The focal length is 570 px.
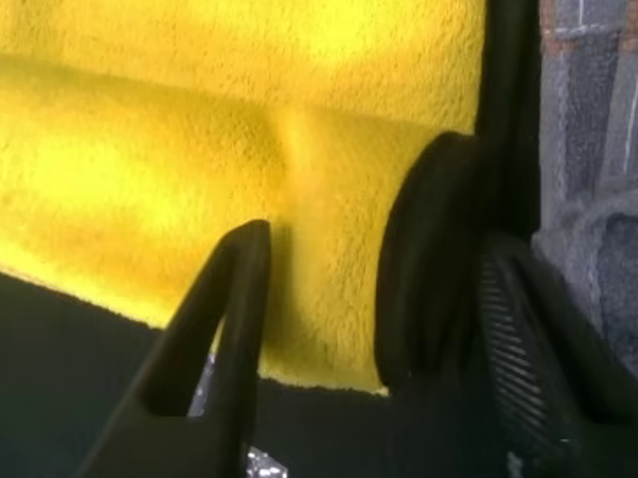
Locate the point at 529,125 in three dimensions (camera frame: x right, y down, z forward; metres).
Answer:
(0.053, -0.028, 0.144)

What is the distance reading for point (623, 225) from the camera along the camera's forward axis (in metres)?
0.122

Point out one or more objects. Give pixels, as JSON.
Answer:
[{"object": "yellow towel", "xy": [116, 157]}]

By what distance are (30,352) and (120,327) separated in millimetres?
47

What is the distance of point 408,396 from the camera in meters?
0.172

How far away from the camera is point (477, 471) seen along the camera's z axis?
17.0 centimetres

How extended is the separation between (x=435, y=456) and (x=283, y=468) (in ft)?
0.174

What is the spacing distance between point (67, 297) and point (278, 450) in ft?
0.311

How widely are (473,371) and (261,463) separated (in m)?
0.082

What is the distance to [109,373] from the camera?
0.209 m

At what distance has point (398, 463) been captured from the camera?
178 millimetres

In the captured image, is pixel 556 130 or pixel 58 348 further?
pixel 58 348

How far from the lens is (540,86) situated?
140 millimetres

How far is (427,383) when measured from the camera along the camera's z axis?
0.169 meters

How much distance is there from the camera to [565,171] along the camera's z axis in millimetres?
138

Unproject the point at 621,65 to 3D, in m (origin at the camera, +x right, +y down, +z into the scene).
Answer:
(0.067, -0.038, 0.128)

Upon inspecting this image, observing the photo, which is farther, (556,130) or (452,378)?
(452,378)
